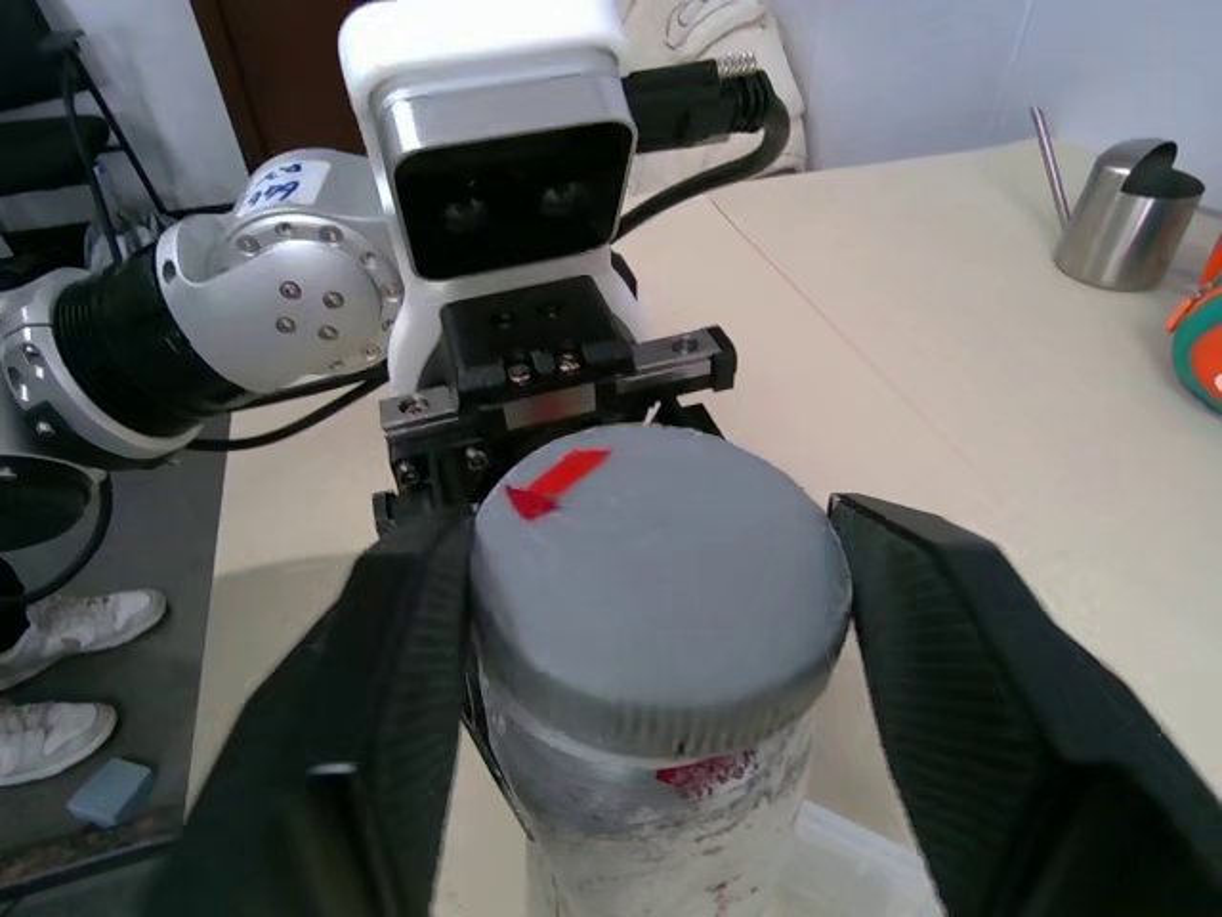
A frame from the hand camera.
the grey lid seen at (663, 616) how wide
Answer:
0.047 m
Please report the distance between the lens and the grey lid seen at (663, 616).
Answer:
0.088 m
